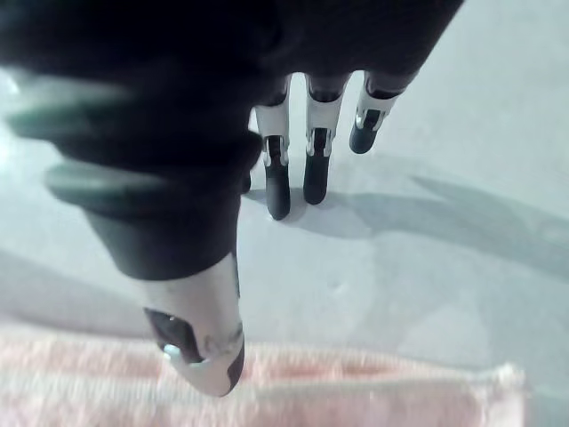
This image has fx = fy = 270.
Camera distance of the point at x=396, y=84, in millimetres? The point at x=396, y=84 sits about 94 millimetres away.
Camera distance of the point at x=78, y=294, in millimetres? The point at x=78, y=294 sits about 139 millimetres away.
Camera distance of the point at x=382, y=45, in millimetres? The point at x=382, y=45 sits about 66 millimetres away.
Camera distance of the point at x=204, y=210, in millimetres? The point at x=204, y=210 sits about 57 millimetres away.
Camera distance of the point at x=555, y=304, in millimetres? The point at x=555, y=304 sits about 157 millimetres away.
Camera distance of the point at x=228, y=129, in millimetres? The point at x=228, y=129 sits about 53 millimetres away.
